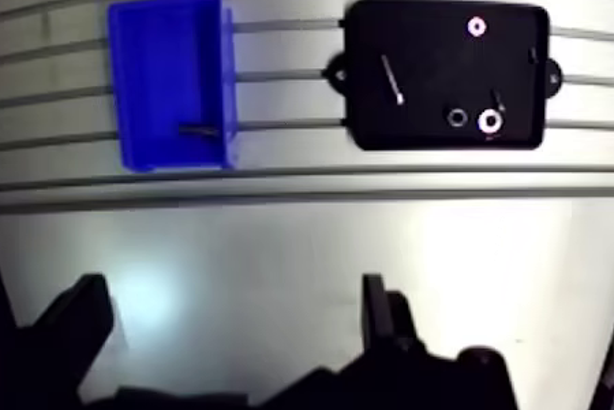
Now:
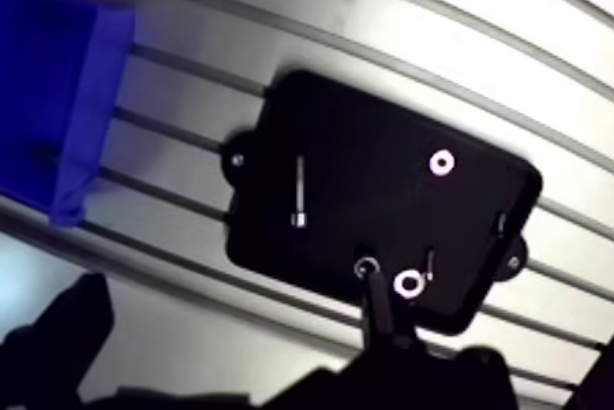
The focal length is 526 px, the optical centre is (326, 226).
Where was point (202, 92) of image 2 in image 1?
[297, 39]
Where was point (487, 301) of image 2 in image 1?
[548, 116]
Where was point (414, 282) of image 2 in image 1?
[493, 118]
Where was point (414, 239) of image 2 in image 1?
[480, 87]
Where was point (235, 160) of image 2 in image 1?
[339, 76]
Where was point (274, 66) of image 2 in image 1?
[341, 3]
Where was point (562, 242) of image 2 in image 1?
[581, 55]
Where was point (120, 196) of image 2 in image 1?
[260, 139]
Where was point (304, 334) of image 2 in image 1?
[428, 191]
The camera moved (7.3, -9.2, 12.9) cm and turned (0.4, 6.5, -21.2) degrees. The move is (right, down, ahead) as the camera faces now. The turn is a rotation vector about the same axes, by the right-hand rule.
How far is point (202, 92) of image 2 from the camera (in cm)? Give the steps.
In image 1: (297, 39)
Lens distortion: too large to triangulate
Estimated depth: about 35.7 cm
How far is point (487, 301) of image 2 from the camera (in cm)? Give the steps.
In image 1: (548, 116)
Lens distortion: too large to triangulate
Estimated depth: about 41.3 cm
